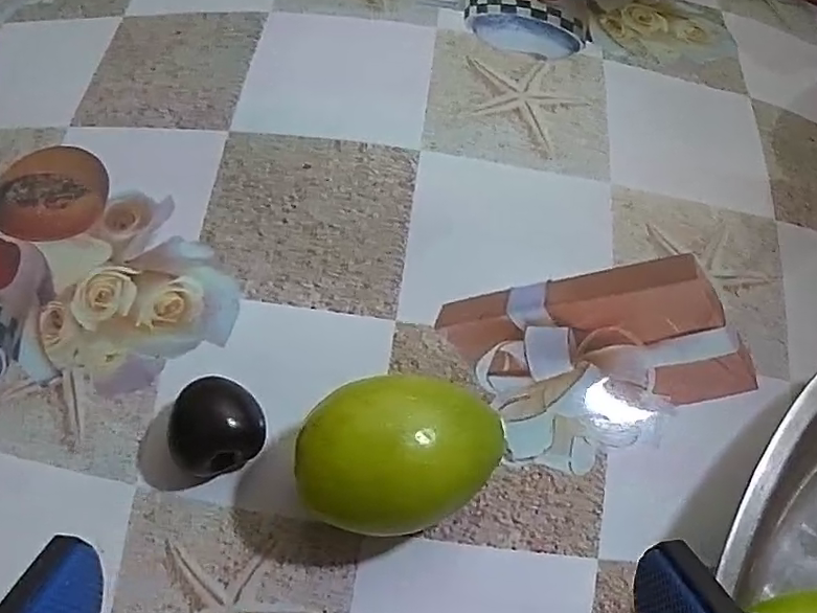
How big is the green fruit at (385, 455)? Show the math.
True span: about 5.1 cm
Edge pixels: (294, 455), (501, 455)
Span in the image = 501 - 294 = 207 px
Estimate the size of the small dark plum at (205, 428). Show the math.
True span: about 2.7 cm
Edge pixels: (166, 441), (261, 410)
Span in the image = sqrt((261 - 166)^2 + (441 - 410)^2) = 100 px
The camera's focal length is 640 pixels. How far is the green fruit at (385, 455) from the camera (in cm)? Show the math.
Depth = focal length * true span / span in the image = 640 * 5.1 / 207 = 15.8 cm
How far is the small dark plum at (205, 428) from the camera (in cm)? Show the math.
Depth = focal length * true span / span in the image = 640 * 2.7 / 100 = 17.3 cm
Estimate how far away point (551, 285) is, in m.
0.193
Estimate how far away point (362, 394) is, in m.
0.151
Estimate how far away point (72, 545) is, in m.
0.101
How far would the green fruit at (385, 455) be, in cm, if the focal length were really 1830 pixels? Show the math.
Depth = focal length * true span / span in the image = 1830 * 5.1 / 207 = 45.1 cm
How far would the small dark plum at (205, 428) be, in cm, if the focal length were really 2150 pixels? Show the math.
Depth = focal length * true span / span in the image = 2150 * 2.7 / 100 = 58.0 cm
